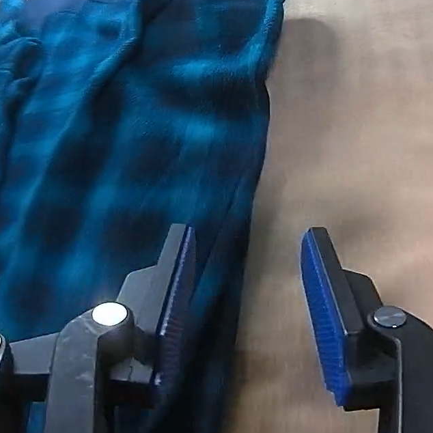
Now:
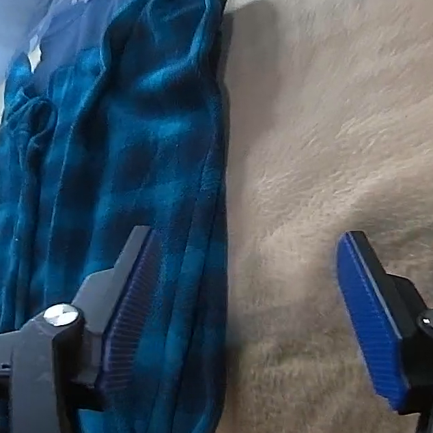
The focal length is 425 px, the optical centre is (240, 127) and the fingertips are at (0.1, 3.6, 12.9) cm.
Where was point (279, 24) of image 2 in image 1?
[338, 56]
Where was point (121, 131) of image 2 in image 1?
[138, 115]
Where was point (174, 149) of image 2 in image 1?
[202, 156]
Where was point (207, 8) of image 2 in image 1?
[269, 14]
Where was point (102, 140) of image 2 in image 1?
[112, 117]
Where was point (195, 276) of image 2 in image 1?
[209, 301]
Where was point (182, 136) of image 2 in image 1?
[214, 144]
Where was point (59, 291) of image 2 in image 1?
[27, 271]
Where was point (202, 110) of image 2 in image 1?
[243, 123]
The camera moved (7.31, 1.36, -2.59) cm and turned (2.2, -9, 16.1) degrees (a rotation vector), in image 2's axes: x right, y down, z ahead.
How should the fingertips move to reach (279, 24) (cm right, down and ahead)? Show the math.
Same point in image 1: (338, 56)
Lens distortion: small
Without the rotation = (338, 56) rotated by (-2.2, 9, -16.1) degrees = (387, 35)
Shift in x = 387 − 279 = 108 px
Pixels from centre = 387 − 240 = 147 px
Depth = (focal length × move right − pixels from centre × move ahead) ÷ shift = (425 × 7.31 − 147 × (-2.59)) ÷ 108 = (3106.75 − (-380.73)) ÷ 108 = 3487.48 ÷ 108 = 32.3 cm
Right of the camera ≈ 3.0 cm
Down from the camera ≈ -8.0 cm
From the fingertips = (right, down, depth) − fingertips = (3.0, -8.0, 32.3) − (0.1, 3.6, 12.9) = (2.9, -11.6, 19.4) cm
Would closing now pinch that exact spot? no
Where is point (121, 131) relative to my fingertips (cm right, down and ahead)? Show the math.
Same point in image 1: (138, 115)
Lens distortion: small
Without the rotation = (138, 115) rotated by (-2.2, 9, -16.1) degrees = (209, 150)
Shift in x = 209 − 121 = 88 px
Pixels from centre = 209 − 240 = -31 px
Depth = (focal length × move right − pixels from centre × move ahead) ÷ shift = (425 × 7.31 − (-31) × (-2.59)) ÷ 88 = (3106.75 − 80.29) ÷ 88 = 3026.46 ÷ 88 = 34.4 cm
Right of the camera ≈ -10.0 cm
Down from the camera ≈ 0.3 cm
From the fingertips = (right, down, depth) − fingertips = (-10.0, 0.3, 34.4) − (0.1, 3.6, 12.9) = (-10.1, -3.3, 21.5) cm
Would closing now pinch that exact spot? no
